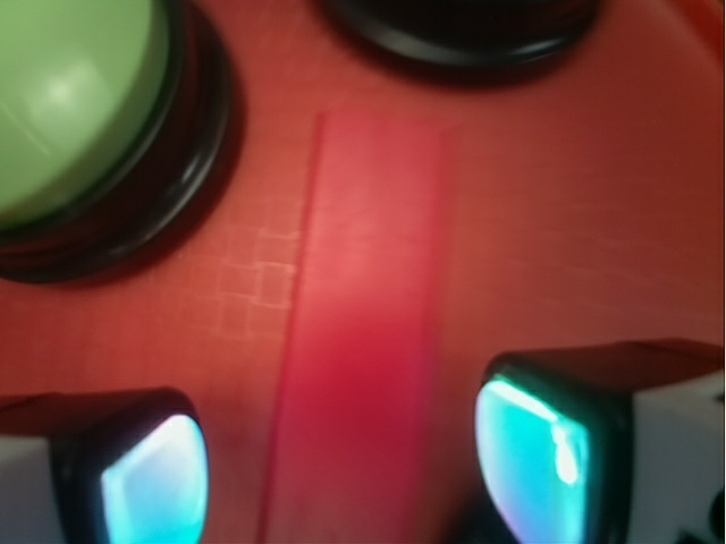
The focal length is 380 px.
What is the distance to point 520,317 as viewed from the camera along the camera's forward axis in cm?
9.0

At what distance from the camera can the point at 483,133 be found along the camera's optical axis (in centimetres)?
9.5

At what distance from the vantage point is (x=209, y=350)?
3.50 inches

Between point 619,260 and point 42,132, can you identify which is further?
point 619,260

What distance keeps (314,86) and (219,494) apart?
0.340 ft

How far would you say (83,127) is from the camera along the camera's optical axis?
0.066 m

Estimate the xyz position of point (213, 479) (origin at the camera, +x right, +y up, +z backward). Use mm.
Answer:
(-31, -47, -85)

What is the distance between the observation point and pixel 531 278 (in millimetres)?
91

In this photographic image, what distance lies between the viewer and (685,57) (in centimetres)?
10.0

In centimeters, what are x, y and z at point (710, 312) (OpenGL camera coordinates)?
(9.9, -0.9, -9.1)

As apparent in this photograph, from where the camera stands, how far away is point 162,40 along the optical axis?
0.072 meters

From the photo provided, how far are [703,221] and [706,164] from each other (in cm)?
1.8

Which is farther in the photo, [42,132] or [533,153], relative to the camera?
[533,153]

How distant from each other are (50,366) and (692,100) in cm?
19.3

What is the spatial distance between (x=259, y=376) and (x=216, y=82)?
7.1 centimetres

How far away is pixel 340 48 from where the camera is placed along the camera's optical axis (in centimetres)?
9.8

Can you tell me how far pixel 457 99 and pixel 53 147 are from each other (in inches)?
3.63

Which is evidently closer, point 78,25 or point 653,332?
point 78,25

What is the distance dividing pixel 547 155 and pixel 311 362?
0.260ft

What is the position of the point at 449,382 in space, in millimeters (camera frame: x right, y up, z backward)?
(25, -25, -88)

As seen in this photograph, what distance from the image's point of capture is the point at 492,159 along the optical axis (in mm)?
95
